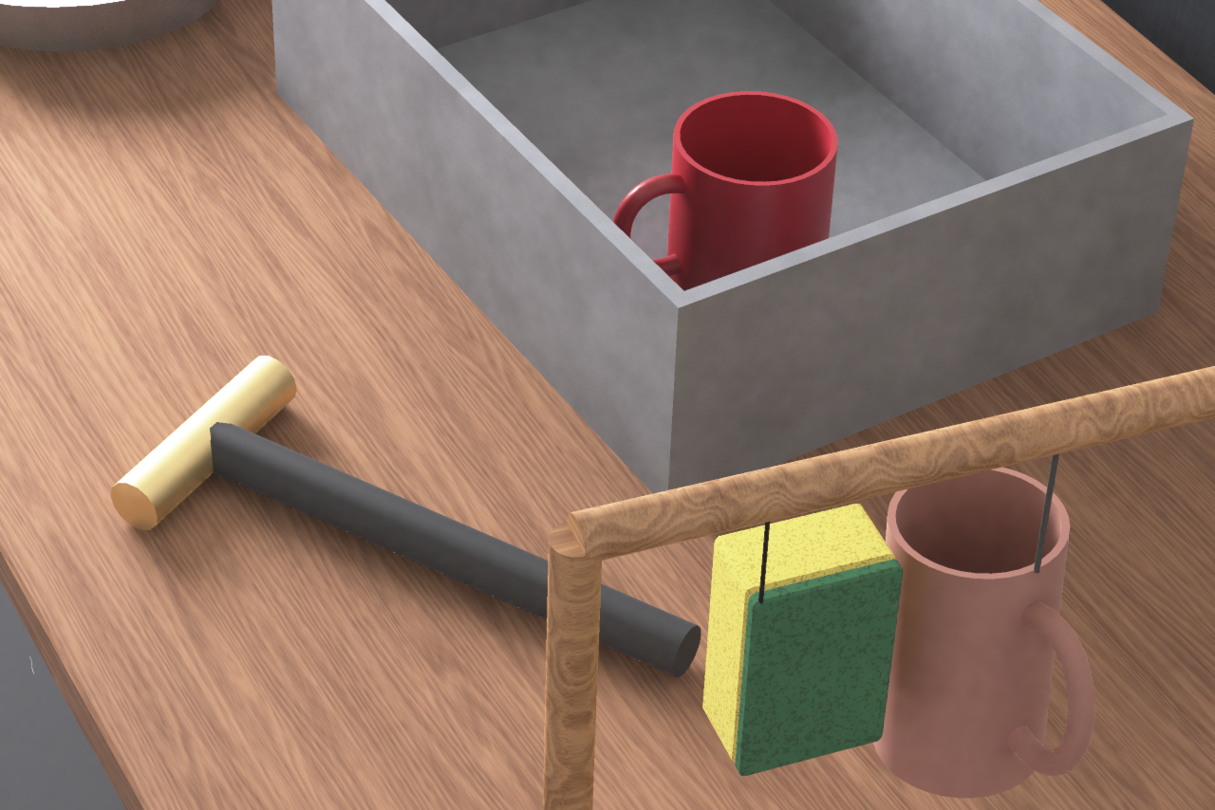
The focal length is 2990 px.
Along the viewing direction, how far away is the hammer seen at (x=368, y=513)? I'd estimate 1.36 m.
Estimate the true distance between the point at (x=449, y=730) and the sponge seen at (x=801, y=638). The distance is about 0.27 m.
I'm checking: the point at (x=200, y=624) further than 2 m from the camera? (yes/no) No
